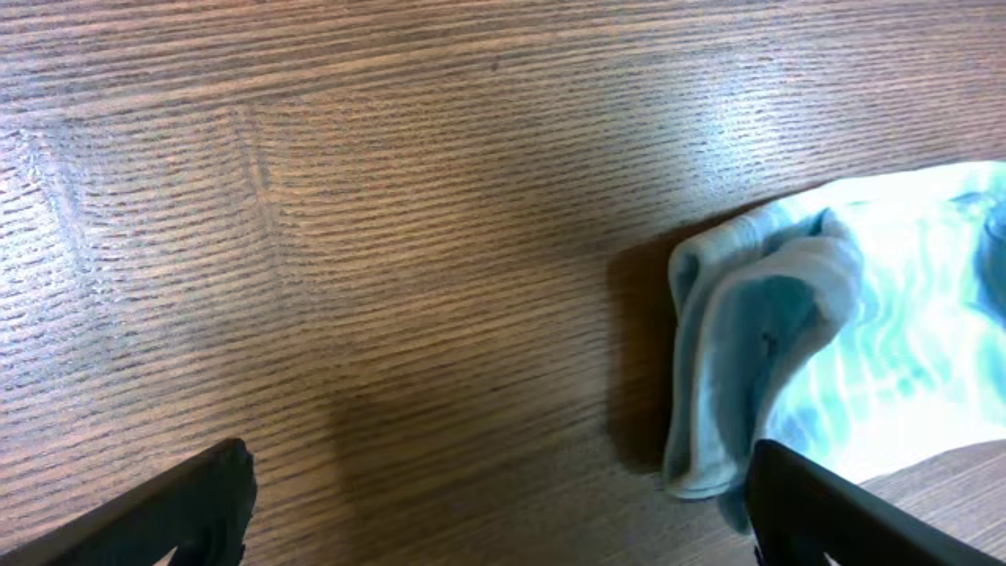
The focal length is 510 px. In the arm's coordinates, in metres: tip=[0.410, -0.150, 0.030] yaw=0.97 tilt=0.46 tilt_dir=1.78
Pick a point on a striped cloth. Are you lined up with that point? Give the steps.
Striped cloth: pixel (840, 290)
Going straight down, the gripper lands at: (448, 391)
Error right in the image ~ 0.086 m
Error up in the image ~ 0.030 m
Image right, in the arm's axes = (cos(yaw), sin(yaw)) = (cos(0.97), sin(0.97)) = (0.565, 0.825)
Image up, in the arm's axes = (-sin(yaw), cos(yaw)) = (-0.825, 0.565)
Move = error right * image right + error up * image up = 0.086 * (0.565, 0.825) + 0.030 * (-0.825, 0.565) = (0.024, 0.088) m
Target = tip + move = (0.410, -0.150) + (0.024, 0.088) = (0.434, -0.062) m
Distance to move = sqrt(0.024**2 + 0.088**2) = 0.091 m
Lined up (within 0.02 m)? 0.091 >= 0.02, so no
